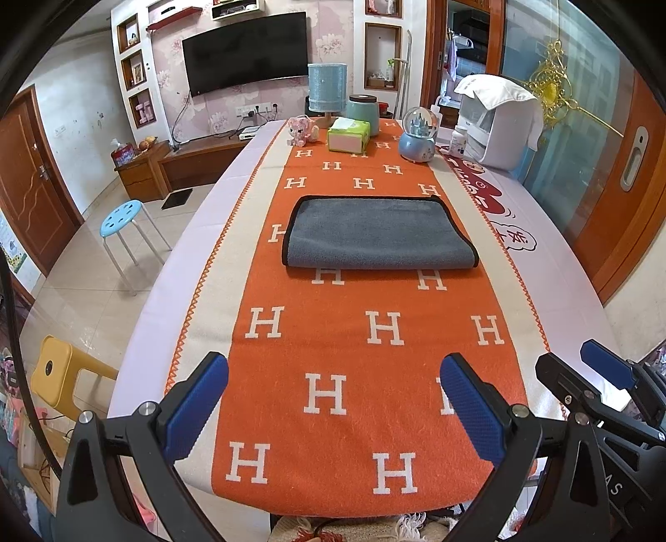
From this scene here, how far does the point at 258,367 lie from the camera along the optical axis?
0.910 ft

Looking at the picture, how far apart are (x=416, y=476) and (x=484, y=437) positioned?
19.6 centimetres

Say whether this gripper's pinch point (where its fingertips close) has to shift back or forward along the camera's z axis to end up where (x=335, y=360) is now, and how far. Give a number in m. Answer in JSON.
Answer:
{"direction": "forward", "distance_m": 0.153}

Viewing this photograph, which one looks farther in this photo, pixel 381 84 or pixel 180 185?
pixel 180 185

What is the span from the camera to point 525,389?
0.788ft

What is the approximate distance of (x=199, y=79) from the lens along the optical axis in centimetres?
150.8

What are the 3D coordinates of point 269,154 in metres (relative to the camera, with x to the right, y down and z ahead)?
(-0.179, -0.368, 0.655)

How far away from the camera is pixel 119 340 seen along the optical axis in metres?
1.097

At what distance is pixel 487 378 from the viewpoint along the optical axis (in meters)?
0.257

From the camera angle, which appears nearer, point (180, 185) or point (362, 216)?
point (362, 216)

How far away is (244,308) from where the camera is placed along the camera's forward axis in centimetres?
33.0

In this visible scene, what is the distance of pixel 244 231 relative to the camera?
433mm

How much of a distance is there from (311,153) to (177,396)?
699 millimetres

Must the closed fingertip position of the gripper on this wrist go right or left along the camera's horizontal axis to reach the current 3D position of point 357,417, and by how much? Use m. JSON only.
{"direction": "right", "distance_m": 0.028}

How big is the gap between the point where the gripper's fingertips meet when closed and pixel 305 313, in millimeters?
197

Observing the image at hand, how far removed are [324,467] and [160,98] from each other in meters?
2.852

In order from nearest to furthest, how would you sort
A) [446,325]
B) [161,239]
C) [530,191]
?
[446,325]
[530,191]
[161,239]

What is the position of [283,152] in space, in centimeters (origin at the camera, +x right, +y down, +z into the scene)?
(-13.7, -37.1, 65.8)

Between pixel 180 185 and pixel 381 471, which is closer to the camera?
pixel 381 471

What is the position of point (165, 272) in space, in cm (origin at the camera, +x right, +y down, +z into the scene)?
(-28.6, -1.8, 37.8)

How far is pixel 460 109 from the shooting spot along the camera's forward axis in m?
0.666

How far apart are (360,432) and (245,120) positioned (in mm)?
2494

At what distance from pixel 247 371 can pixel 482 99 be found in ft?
2.708

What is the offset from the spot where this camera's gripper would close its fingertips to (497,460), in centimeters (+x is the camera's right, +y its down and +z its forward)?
(5.2, 2.1, -7.8)

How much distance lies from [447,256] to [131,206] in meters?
1.559

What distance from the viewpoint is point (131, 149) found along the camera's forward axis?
63.40 inches

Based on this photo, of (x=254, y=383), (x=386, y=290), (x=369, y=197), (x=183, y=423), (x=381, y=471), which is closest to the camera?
(x=183, y=423)
